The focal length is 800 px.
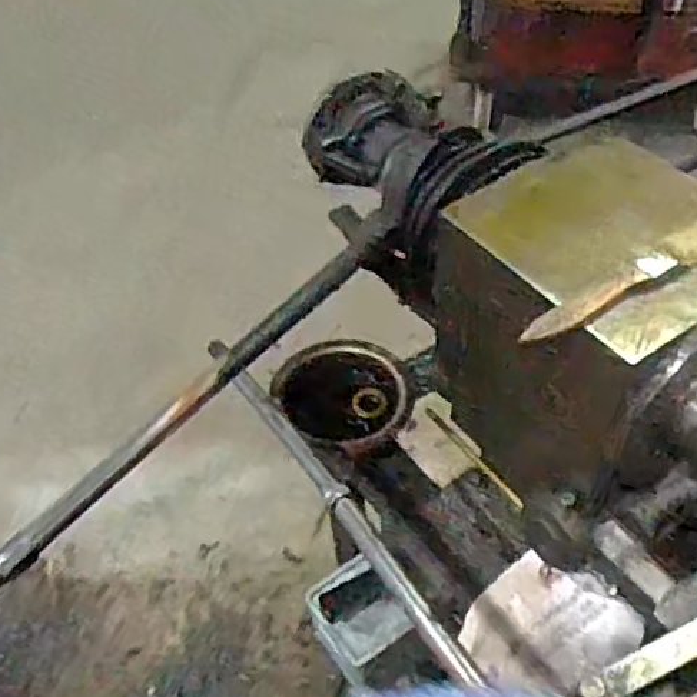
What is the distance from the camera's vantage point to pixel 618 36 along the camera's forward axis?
87.70 inches

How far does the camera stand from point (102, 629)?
1497 millimetres

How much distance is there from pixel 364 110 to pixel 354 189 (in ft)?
0.222

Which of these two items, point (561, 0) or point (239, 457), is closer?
point (239, 457)

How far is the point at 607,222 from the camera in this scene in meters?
0.508

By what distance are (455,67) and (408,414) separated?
1839 mm

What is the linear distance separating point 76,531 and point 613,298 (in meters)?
1.229

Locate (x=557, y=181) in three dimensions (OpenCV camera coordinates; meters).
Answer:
(0.138, -0.110, 0.536)

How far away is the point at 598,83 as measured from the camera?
90.77 inches

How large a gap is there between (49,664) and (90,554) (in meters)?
0.224

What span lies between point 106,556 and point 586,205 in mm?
1235

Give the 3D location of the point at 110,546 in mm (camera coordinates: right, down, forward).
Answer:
(-447, 372, 1480)

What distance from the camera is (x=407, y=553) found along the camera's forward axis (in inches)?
28.44

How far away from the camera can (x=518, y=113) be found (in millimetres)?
2371

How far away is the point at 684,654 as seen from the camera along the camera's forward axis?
0.446m

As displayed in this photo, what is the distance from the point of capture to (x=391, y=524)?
72.4 cm

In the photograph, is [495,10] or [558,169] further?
[495,10]

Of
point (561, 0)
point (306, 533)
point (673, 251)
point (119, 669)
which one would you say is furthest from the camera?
point (561, 0)

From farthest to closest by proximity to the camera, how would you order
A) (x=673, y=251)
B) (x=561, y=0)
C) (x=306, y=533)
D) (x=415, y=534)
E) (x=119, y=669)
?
1. (x=561, y=0)
2. (x=306, y=533)
3. (x=119, y=669)
4. (x=415, y=534)
5. (x=673, y=251)

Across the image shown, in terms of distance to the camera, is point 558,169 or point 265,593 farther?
point 265,593

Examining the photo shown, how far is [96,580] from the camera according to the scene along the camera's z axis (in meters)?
1.480

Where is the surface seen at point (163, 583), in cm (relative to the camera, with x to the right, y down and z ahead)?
(-36.0, 45.8, 152.9)

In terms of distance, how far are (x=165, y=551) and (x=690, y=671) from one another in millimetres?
1227
